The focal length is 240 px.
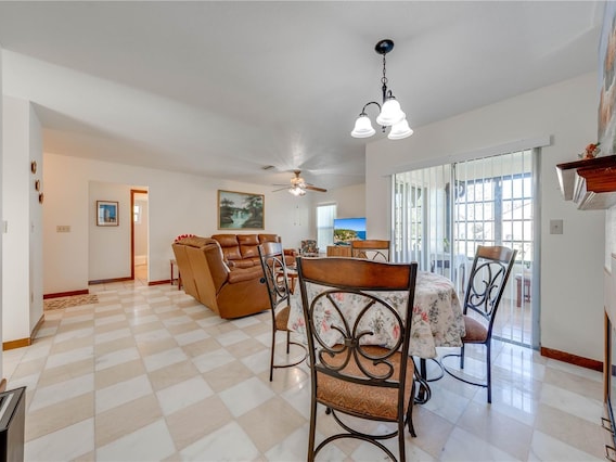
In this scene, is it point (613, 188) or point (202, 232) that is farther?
point (202, 232)

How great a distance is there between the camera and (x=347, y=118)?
9.15 feet

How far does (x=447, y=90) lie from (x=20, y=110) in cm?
414

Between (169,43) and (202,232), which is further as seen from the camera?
(202,232)

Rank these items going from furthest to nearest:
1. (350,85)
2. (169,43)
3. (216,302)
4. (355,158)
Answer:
(355,158), (216,302), (350,85), (169,43)

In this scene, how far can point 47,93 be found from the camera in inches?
89.9

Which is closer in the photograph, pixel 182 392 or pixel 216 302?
pixel 182 392

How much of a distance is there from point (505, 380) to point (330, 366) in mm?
1605

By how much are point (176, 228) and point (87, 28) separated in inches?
166

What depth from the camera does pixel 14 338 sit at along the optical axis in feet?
7.63

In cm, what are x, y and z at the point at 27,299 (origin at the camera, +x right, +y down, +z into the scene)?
(-279, 68, 242)

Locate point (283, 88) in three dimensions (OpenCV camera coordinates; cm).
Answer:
(-22, -127, 217)

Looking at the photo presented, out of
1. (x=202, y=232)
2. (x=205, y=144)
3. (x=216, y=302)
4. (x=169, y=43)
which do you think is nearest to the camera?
(x=169, y=43)

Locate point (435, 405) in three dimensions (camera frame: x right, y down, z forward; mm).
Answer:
(816, 1117, 1569)

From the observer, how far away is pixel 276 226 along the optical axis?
6.98 m

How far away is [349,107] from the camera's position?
8.34 ft

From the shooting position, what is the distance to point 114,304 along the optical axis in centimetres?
371

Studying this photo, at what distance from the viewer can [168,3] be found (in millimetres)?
1352

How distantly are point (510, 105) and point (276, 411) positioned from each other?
10.8 feet

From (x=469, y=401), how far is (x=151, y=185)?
5.83 m

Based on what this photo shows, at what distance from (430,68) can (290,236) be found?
578 centimetres

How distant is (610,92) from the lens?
107 centimetres

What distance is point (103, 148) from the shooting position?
375cm
